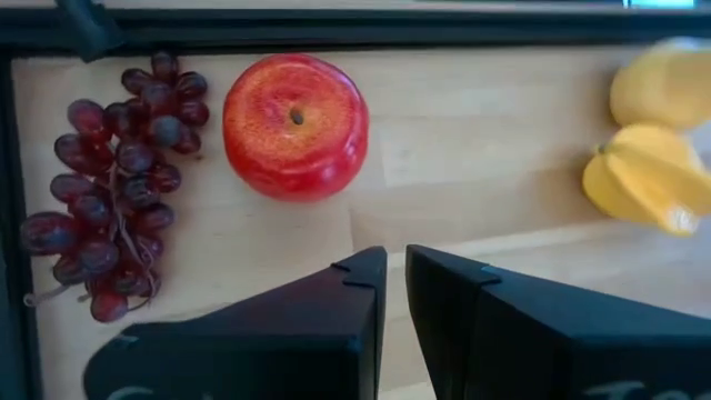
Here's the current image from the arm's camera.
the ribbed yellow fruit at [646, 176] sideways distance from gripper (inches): right: 8
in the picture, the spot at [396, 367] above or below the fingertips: below
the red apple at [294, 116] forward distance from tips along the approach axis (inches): 3
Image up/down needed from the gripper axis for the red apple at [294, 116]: up
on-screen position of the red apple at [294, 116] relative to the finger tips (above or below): above
